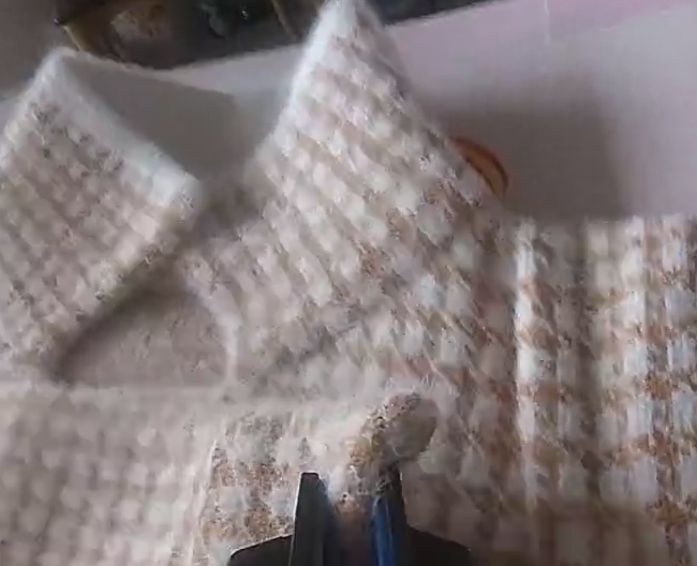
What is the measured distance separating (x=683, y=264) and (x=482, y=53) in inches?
6.85

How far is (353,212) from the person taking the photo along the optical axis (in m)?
0.191

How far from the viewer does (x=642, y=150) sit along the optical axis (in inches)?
8.10

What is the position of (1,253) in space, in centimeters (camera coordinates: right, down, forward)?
(-14.1, -1.4, 24.2)

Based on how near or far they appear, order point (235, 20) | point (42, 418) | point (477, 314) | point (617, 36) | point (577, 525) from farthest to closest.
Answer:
point (235, 20) → point (617, 36) → point (42, 418) → point (477, 314) → point (577, 525)

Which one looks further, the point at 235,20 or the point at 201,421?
the point at 235,20

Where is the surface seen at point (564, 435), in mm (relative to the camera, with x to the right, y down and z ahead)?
(48, 34, 139)

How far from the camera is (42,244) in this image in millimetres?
237

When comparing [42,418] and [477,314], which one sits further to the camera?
[42,418]

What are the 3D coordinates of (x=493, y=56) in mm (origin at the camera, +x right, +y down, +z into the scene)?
(65, -103, 283)

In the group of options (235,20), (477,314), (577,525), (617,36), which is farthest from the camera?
(235,20)

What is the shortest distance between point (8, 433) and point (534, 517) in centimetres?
17.4

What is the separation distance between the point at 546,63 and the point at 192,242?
164mm

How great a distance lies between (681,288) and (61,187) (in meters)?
0.217

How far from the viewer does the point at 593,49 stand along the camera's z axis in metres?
0.252

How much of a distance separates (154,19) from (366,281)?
4.505ft

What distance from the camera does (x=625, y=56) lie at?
0.240 metres

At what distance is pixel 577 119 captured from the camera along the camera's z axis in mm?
231

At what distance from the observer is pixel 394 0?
1.345m

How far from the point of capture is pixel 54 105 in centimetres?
25.2

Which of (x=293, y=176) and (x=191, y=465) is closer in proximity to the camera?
(x=191, y=465)

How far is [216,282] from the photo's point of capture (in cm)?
21.4

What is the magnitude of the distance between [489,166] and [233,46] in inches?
53.15
